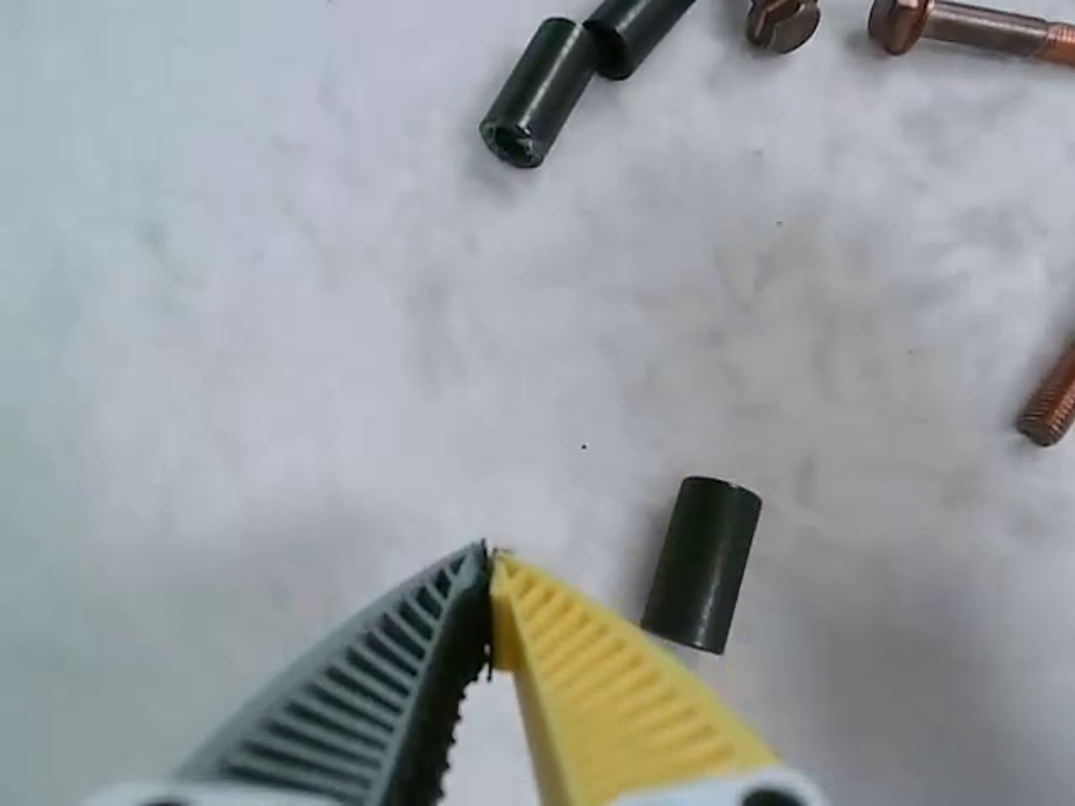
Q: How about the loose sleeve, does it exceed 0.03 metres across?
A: no
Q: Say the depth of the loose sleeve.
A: 0.154 metres
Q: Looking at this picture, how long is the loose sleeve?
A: 0.034 metres
